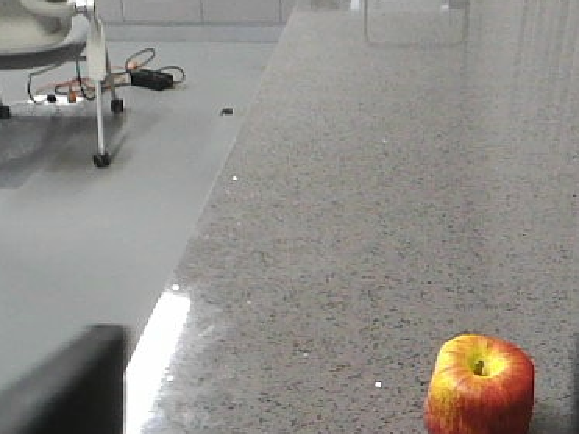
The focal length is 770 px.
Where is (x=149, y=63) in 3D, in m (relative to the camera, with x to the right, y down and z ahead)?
(-0.691, -0.762, 3.869)

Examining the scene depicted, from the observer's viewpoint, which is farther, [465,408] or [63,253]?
[63,253]

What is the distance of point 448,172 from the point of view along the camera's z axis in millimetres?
828

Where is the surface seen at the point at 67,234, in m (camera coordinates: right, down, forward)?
(-0.676, 0.054, 2.448)

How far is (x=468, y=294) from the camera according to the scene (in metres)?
0.633

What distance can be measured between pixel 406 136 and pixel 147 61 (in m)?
3.148

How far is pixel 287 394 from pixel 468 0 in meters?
1.104

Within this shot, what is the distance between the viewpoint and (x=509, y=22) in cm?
131.1

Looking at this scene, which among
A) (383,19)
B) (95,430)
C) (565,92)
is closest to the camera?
(95,430)

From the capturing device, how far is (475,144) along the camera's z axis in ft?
2.910

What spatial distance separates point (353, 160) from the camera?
870mm

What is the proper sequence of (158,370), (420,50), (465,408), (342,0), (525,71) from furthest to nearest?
(342,0)
(420,50)
(525,71)
(158,370)
(465,408)

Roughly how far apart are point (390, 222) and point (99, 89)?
222.4 cm

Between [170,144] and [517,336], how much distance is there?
8.285ft

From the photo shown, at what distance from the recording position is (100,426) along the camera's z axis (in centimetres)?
11.1

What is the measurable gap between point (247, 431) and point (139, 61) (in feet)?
11.720

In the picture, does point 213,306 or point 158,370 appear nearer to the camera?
point 158,370

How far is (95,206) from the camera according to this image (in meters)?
2.598

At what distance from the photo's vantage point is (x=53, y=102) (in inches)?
135.13

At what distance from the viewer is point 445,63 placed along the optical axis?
1143 millimetres

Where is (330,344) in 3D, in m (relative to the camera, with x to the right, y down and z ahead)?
(0.031, 0.097, 0.589)

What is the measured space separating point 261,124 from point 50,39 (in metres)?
1.919
